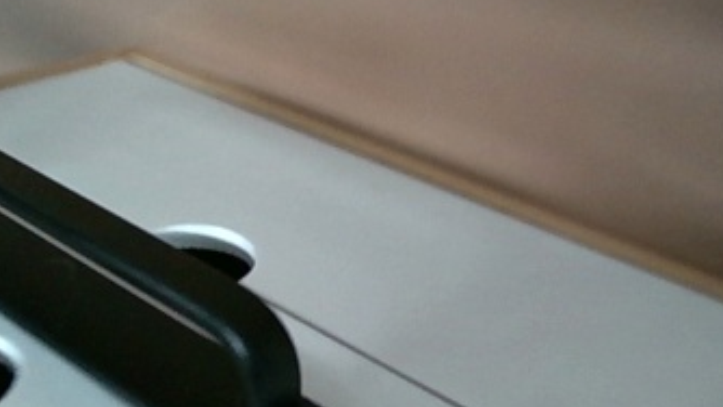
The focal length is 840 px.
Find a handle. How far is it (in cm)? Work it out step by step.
Pixel: (120, 330)
Endpoints: (82, 364), (162, 243)
Size in pixels = √((162 − 82)² + (364 − 243)²) = 145 px
Physical size ≈ 3.8 cm
Distance = focal length × physical size ÷ size in pixels = 840 × 3.8 ÷ 145 = 22.0 cm
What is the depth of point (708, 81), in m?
0.264
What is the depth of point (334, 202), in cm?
30.9
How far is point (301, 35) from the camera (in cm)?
35.7
